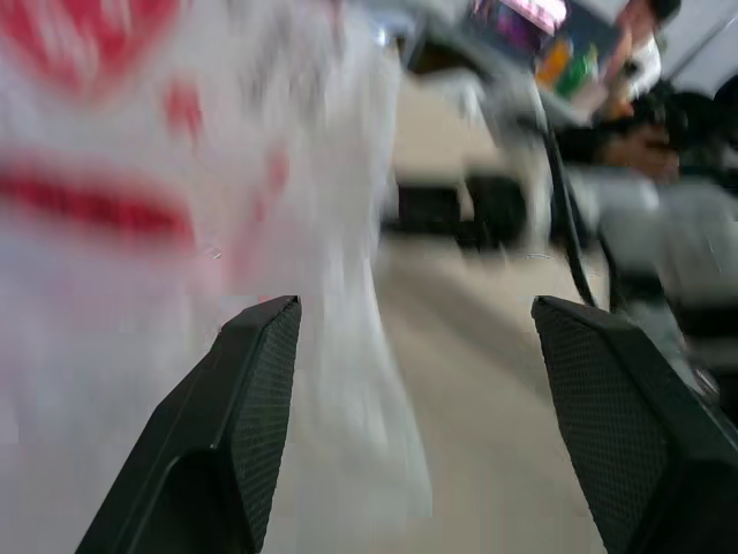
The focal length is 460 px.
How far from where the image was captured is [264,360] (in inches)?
2.86

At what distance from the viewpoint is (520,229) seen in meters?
0.250

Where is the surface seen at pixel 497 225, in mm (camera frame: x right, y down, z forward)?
(70, -29, 249)

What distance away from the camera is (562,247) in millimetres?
262

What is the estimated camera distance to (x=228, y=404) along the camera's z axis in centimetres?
6.1

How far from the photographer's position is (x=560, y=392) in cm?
8.9

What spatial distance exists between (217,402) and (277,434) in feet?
0.061

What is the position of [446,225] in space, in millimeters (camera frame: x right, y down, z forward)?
(43, -29, 253)

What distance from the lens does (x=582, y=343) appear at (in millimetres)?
79

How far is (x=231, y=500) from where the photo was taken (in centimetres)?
6.1

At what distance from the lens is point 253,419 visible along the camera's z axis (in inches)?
2.60

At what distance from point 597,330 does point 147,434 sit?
2.77 inches

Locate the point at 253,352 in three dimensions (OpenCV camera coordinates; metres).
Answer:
(-0.018, 0.012, 0.070)

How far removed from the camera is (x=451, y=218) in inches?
9.93
